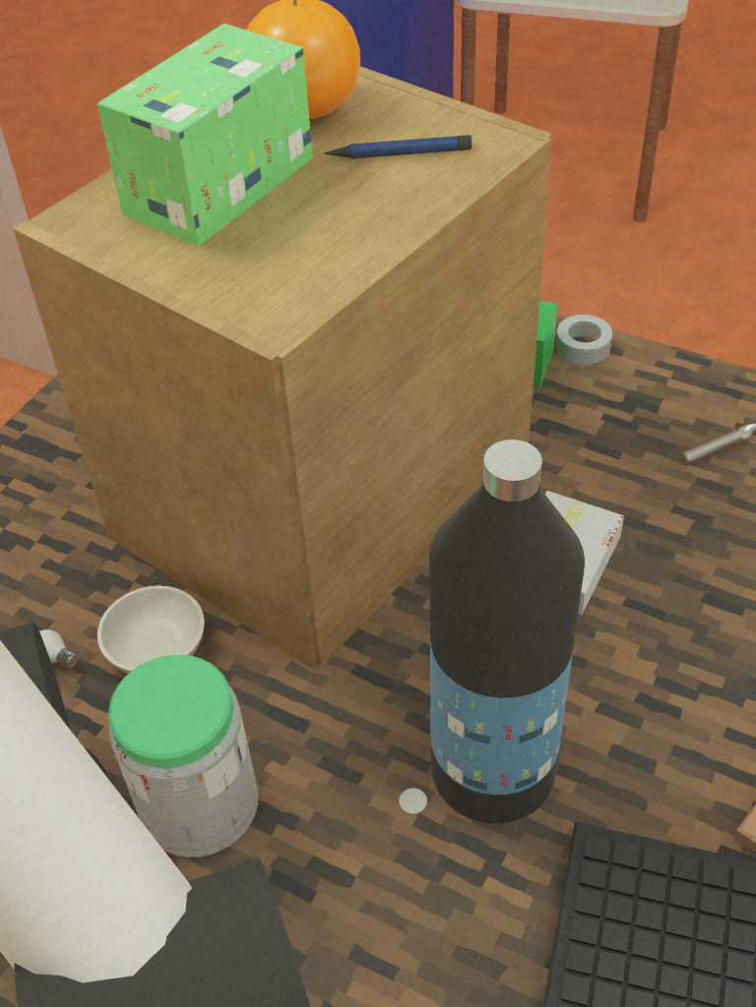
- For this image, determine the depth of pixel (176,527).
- about 0.915 m
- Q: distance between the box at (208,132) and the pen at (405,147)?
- about 0.156 m
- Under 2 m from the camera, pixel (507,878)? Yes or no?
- yes
